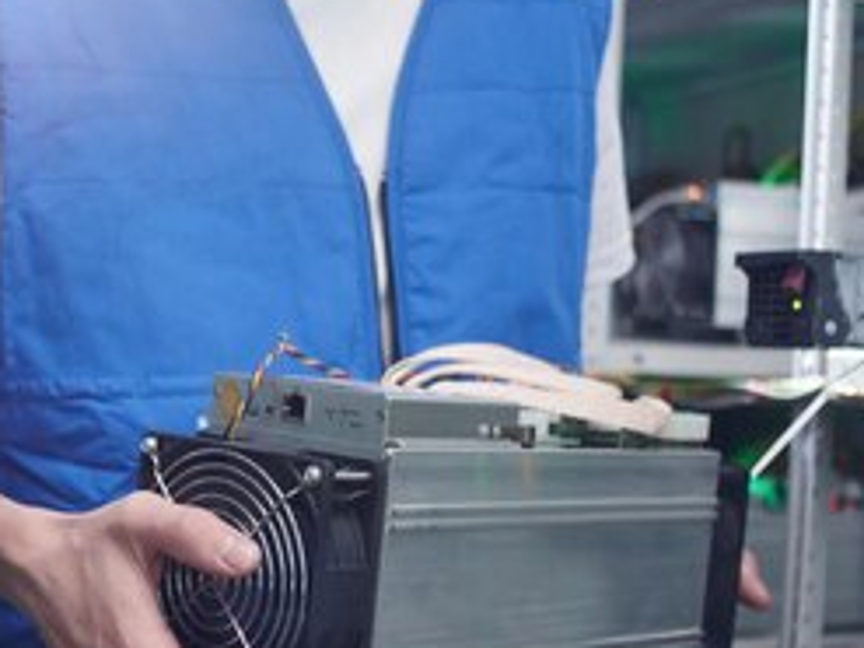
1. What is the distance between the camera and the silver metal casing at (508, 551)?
about 52.4 in
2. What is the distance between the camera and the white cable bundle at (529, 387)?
about 56.0 in
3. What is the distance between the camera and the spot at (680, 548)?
about 58.4 in
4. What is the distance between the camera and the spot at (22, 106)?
about 57.0 in
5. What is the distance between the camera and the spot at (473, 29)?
about 60.5 in
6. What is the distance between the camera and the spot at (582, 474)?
about 54.3 in
